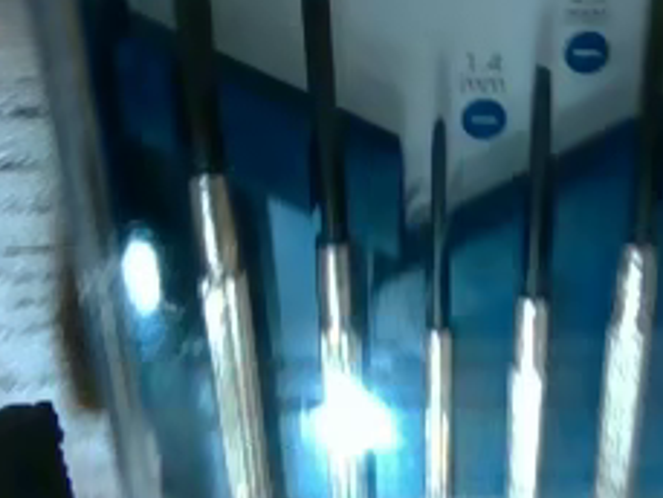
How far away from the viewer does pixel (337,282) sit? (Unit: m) ~0.098 meters
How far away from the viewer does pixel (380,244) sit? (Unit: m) ~0.097 meters
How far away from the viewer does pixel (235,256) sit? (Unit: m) ~0.098 meters
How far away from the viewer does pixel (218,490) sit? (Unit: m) ~0.114 meters
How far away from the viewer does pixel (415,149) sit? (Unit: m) ~0.092 meters
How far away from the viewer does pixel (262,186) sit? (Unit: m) ~0.094 meters
